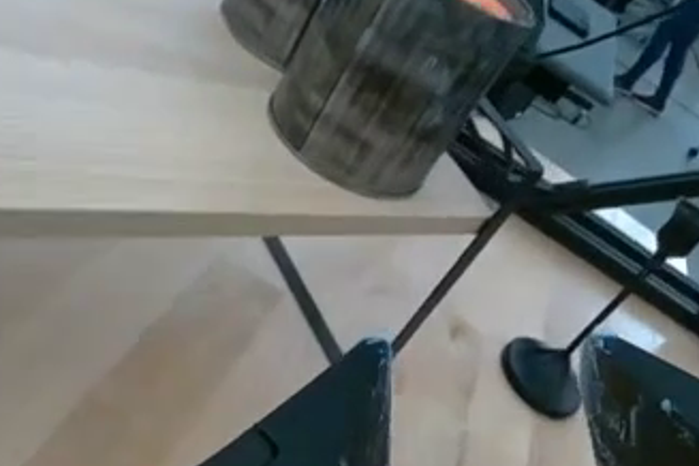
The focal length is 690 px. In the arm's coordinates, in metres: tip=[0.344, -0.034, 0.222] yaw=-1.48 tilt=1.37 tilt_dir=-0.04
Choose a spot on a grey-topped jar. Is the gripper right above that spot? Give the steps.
Grey-topped jar: pixel (420, 28)
Spot straight below the gripper: below the picture
Error right in the picture ≈ -0.011 m
Error up in the picture ≈ 0.160 m
Picture right, in the arm's axes = (cos(yaw), sin(yaw)) = (cos(-1.48), sin(-1.48)) = (0.091, -0.996)
Picture up, in the arm's axes = (-sin(yaw), cos(yaw)) = (0.996, 0.091)
Move = error right * picture right + error up * picture up = -0.011 * (0.091, -0.996) + 0.160 * (0.996, 0.091) = (0.158, 0.026) m
Target = tip + move = (0.344, -0.034) + (0.158, 0.026) = (0.502, -0.008) m
Distance to move = sqrt(0.158^2 + 0.026^2) = 0.160 m
Lined up (within 0.02 m)? 0.160 >= 0.02, so no
